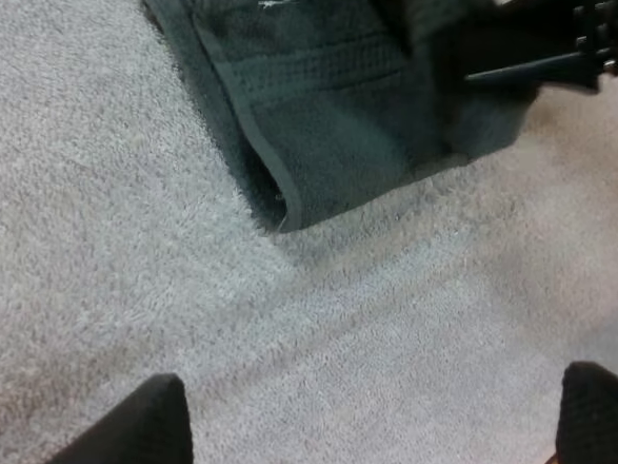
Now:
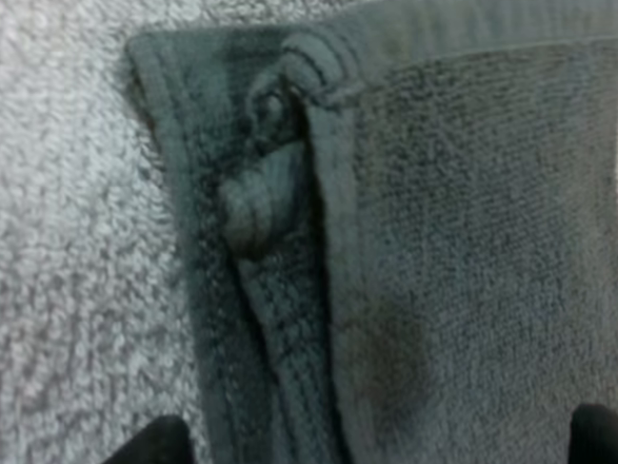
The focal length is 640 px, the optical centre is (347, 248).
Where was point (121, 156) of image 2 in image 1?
[149, 35]
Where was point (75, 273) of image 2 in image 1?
[145, 74]
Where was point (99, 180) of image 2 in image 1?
[143, 44]
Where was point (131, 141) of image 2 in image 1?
[151, 31]
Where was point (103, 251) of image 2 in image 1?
[153, 67]
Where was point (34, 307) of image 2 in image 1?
[135, 84]
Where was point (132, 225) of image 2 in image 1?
[160, 58]
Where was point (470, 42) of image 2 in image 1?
out of view
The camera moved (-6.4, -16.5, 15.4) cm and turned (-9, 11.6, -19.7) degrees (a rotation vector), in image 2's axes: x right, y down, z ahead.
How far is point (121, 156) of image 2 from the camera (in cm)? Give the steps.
Match in image 1: (149, 35)
Lens distortion: small
Without the rotation = (149, 35) rotated by (9, -11.6, 19.7) degrees = (95, -195)
Parallax in y = -195 - 156 = -351 px
Pixels from centre = -195 - 248 = -443 px
Depth = (focal length * move down - pixels from centre * move ahead) / parallax = (640 * (-16.5) - (-443) * 15.4) / (-351) = (-10560 - (-6822.2)) / (-351) = -3737.8 / (-351) = 10.6 cm
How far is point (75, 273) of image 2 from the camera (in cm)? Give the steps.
Match in image 1: (145, 74)
Lens distortion: small
Without the rotation = (145, 74) rotated by (9, -11.6, 19.7) degrees = (76, -151)
Parallax in y = -151 - 273 = -424 px
Pixels from centre = -151 - 248 = -399 px
Depth = (focal length * move down - pixels from centre * move ahead) / parallax = (640 * (-16.5) - (-399) * 15.4) / (-424) = (-10560 - (-6144.6)) / (-424) = -4415.4 / (-424) = 10.4 cm
